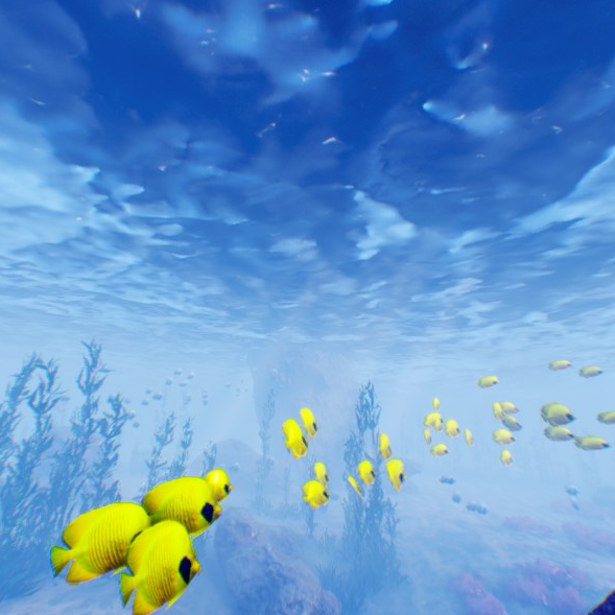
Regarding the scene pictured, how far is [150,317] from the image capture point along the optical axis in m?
26.5

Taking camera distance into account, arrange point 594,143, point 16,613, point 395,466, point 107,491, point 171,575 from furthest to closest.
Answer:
point 107,491 → point 16,613 → point 594,143 → point 395,466 → point 171,575

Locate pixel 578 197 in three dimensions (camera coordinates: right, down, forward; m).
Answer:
(8.73, -3.52, 10.54)

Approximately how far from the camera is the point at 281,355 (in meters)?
32.1

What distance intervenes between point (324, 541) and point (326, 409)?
1446cm

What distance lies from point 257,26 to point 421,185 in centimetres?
621

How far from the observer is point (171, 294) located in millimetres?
21223

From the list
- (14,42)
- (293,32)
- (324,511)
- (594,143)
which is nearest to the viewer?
(293,32)

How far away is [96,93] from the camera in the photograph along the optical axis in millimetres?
8177

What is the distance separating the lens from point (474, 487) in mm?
34178

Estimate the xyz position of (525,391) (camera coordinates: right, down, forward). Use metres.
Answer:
(39.00, 14.93, 58.56)

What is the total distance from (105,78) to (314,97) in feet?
15.7

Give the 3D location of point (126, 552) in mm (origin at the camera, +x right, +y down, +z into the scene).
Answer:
(-1137, 1549, 2123)

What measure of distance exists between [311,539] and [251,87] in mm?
19768

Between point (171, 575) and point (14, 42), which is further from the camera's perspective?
point (14, 42)

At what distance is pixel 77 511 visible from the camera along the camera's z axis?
19786mm

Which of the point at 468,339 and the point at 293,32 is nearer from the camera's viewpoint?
the point at 293,32

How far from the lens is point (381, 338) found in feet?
94.7

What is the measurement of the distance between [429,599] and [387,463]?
42.2ft

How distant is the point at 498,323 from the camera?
23043 millimetres

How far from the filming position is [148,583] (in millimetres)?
2150

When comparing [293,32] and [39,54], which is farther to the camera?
[39,54]

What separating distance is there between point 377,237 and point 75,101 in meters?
10.2
